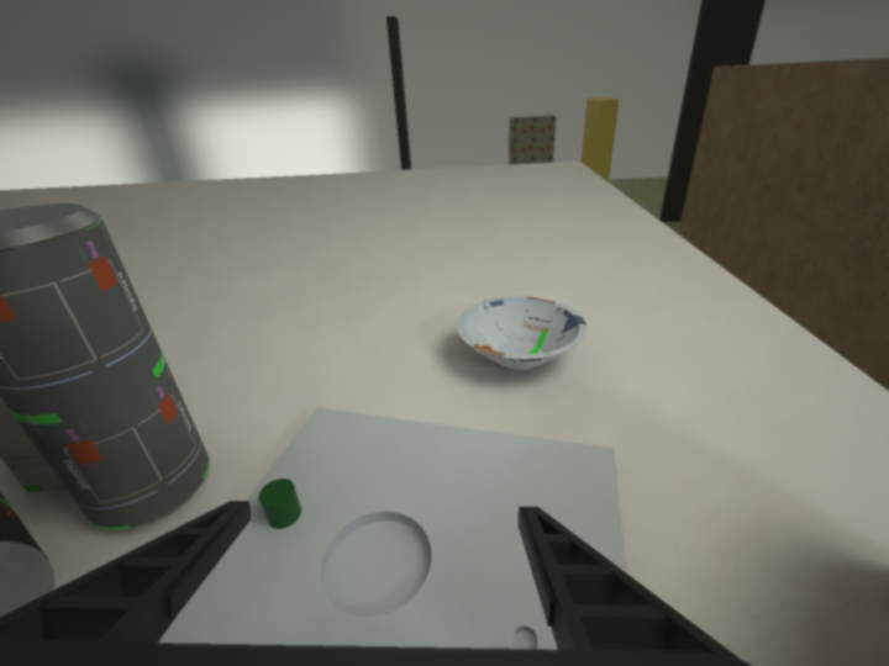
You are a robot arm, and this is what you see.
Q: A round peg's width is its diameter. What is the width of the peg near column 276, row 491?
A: 1.4 cm
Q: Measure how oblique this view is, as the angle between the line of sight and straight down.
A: 60°
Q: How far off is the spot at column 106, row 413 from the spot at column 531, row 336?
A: 24.0 cm
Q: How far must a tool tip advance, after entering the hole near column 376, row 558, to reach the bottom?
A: 0.6 cm
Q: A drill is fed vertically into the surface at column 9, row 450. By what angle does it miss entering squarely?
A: 90°
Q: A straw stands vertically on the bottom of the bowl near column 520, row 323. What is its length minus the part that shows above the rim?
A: 2.3 cm
